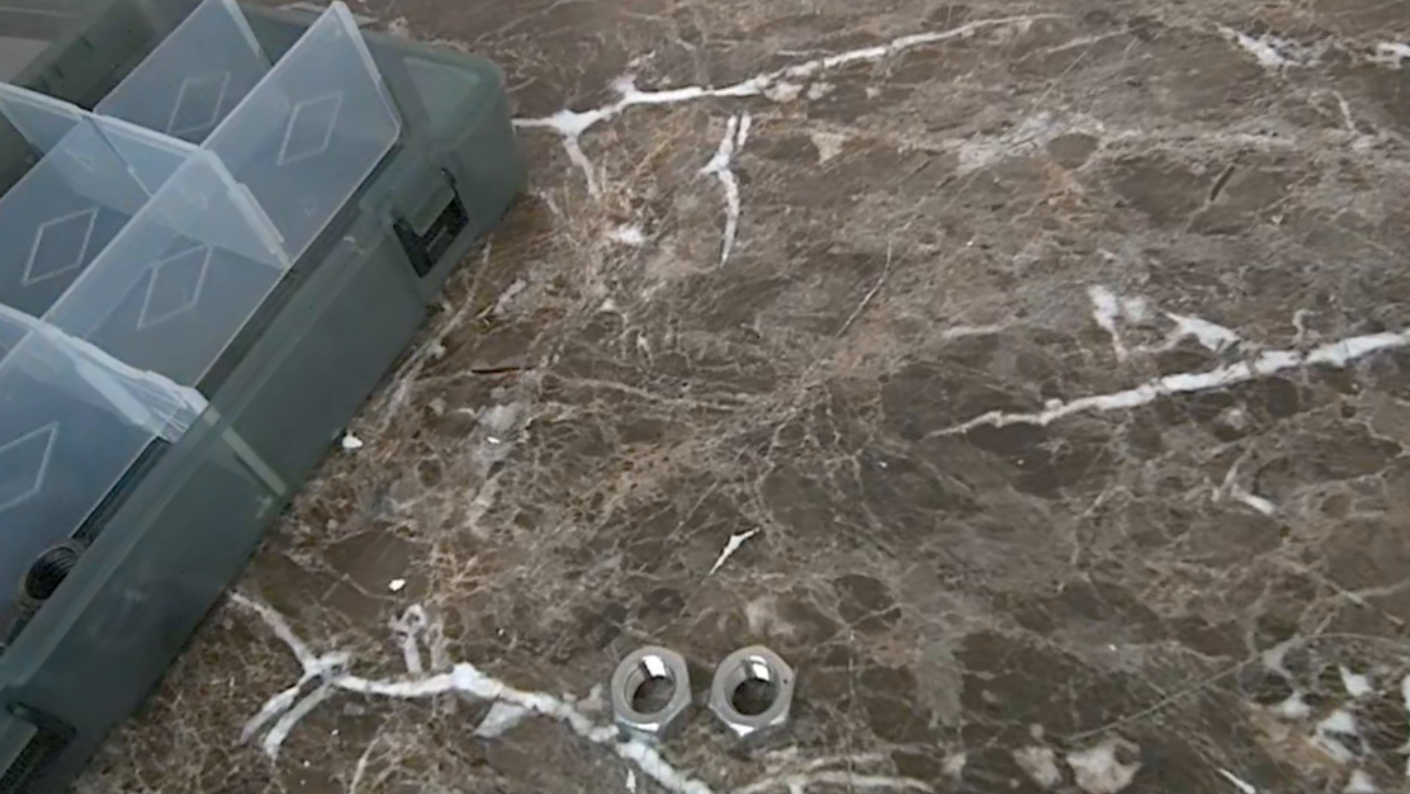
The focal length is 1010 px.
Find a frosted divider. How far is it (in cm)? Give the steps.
Location: (183, 89)
Endpoints: (144, 126), (247, 25)
Size in the image = √((247 − 144)² + (126 − 25)²) = 144 px
Actual size ≈ 5.6 cm
Depth = focal length × actual size ÷ size in the image = 1010 × 5.6 ÷ 144 = 39.3 cm
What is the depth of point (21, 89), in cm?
37.5
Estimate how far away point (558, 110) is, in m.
0.410
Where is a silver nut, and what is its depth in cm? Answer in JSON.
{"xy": [755, 686], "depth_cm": 26.9}
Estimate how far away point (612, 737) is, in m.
0.269
